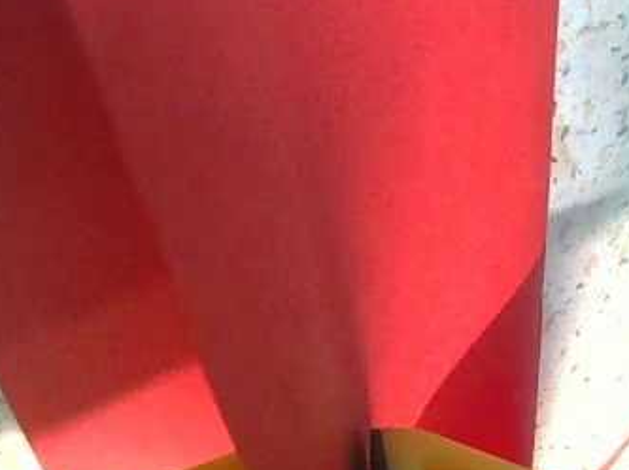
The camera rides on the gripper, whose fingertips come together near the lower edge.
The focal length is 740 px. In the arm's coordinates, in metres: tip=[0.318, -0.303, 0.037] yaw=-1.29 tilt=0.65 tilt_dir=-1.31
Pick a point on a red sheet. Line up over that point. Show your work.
Red sheet: pixel (184, 21)
Going straight down, the gripper lands at: (257, 353)
Offset right in the image ≈ -0.006 m
Offset up in the image ≈ 0.052 m
Image right, in the arm's axes = (cos(yaw), sin(yaw)) = (cos(-1.29), sin(-1.29)) = (0.277, -0.961)
Image up, in the arm's axes = (-sin(yaw), cos(yaw)) = (0.961, 0.277)
Move = offset right × image right + offset up × image up = -0.006 × (0.277, -0.961) + 0.052 × (0.961, 0.277) = (0.048, 0.020) m
Goal = tip + move = (0.318, -0.303) + (0.048, 0.020) = (0.366, -0.283) m
Length of the move = √(0.048² + 0.020²) = 0.052 m
Lined up already (within 0.02 m)? 0.052 ≥ 0.02, so no
